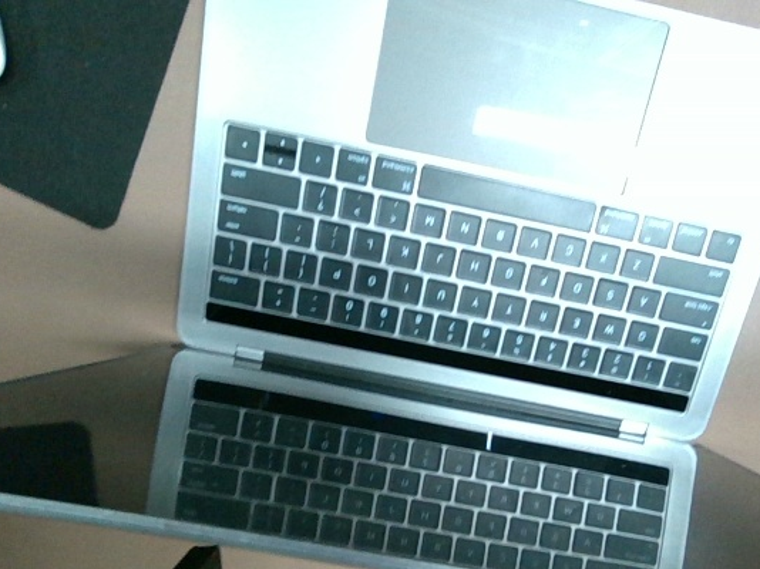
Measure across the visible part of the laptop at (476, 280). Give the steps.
True span ≈ 30.2 cm
Opposite edges: (187, 236), (743, 321)
Apparent span = √((743 − 187)² + (321 − 236)²) = 562 px
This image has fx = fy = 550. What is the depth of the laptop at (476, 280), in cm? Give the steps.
Distance = focal length × true span ÷ apparent span = 550 × 30.2 ÷ 562 = 29.6 cm
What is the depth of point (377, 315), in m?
0.298
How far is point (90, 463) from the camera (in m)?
0.137
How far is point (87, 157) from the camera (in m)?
0.284
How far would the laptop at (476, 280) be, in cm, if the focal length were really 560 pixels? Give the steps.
Distance = focal length × true span ÷ apparent span = 560 × 30.2 ÷ 562 = 30.1 cm
